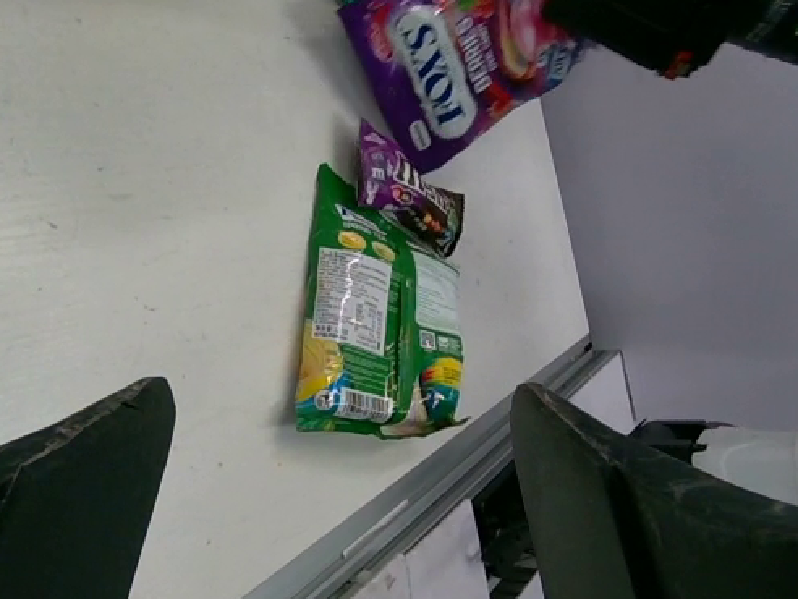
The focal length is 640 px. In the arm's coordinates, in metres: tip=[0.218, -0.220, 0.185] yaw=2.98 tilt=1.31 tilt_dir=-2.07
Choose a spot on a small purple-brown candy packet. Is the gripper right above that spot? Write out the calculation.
Small purple-brown candy packet: at (426, 211)
Where the gripper would land: (18, 432)
Gap right in the picture ~ 0.239 m
Gap up in the picture ~ 0.172 m
Picture right, in the arm's axes = (cos(yaw), sin(yaw)) = (cos(2.98), sin(2.98)) = (-0.987, 0.161)
Picture up, in the arm's axes = (-sin(yaw), cos(yaw)) = (-0.161, -0.987)
Move = gap right * picture right + gap up * picture up = 0.239 * (-0.987, 0.161) + 0.172 * (-0.161, -0.987) = (-0.264, -0.131) m
Goal = tip + move = (0.218, -0.220) + (-0.264, -0.131) = (-0.046, -0.351) m
Distance to move = sqrt((-0.264)**2 + (-0.131)**2) = 0.295 m
Lined up (within 0.02 m)? 0.295 >= 0.02, so no
